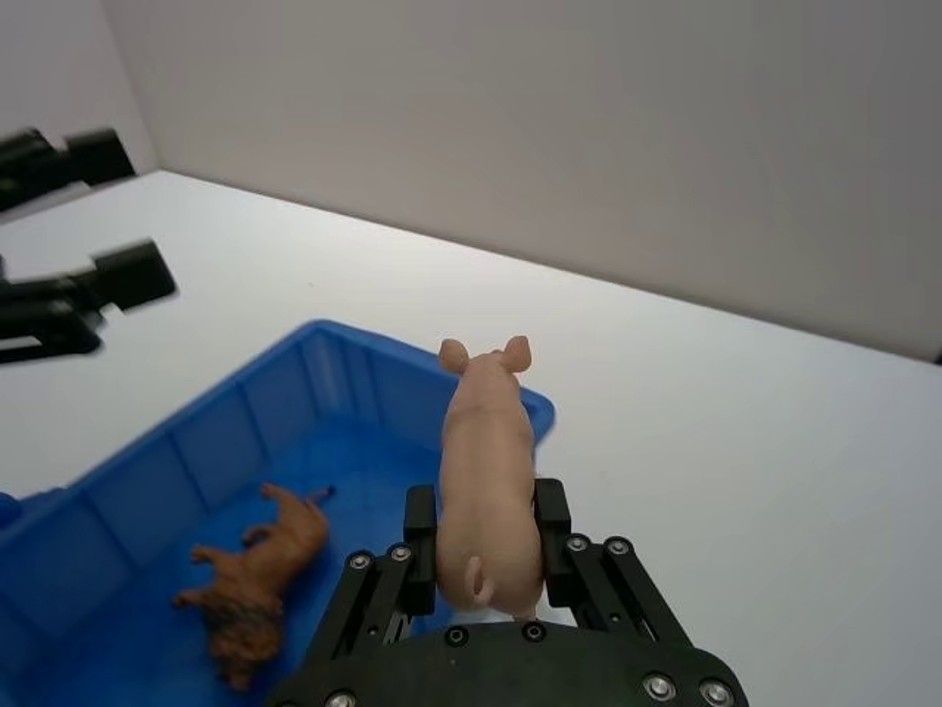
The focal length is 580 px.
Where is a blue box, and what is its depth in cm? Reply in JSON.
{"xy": [339, 405], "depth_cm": 40.0}
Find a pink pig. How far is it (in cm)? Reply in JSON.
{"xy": [489, 536], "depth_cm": 14.9}
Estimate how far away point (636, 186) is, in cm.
48.3
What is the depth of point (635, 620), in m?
0.13
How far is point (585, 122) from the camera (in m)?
0.48
